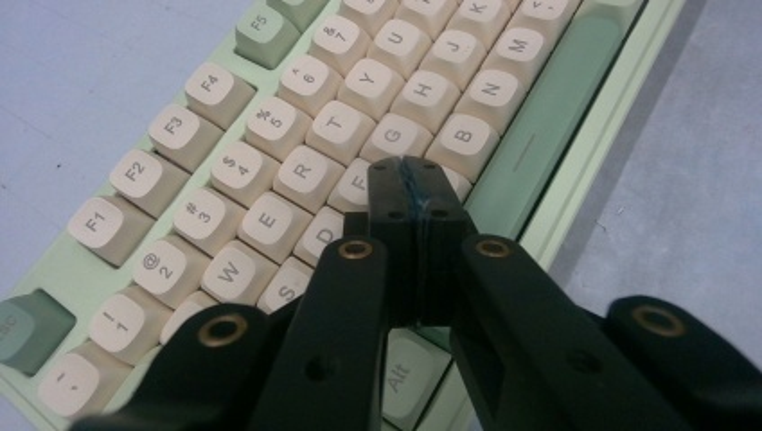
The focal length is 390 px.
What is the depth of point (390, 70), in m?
0.129
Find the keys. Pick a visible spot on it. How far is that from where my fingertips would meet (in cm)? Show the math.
Where the fingertips would meet: at (398, 199), depth: about 10.8 cm
Keys: at (272, 126), depth: about 12.5 cm
Ahead = object depth - fingertip depth = 12.5 - 10.8 = 1.7 cm
Right of the fingertips: about -4.0 cm
Down from the fingertips: about -2.4 cm
Total distance = sqrt(ahead^2 + right^2 + down^2) = sqrt(1.7^2 + (-4.0)^2 + (-2.4)^2) = 5.0 cm
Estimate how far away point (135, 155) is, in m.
0.125
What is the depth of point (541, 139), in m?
0.114
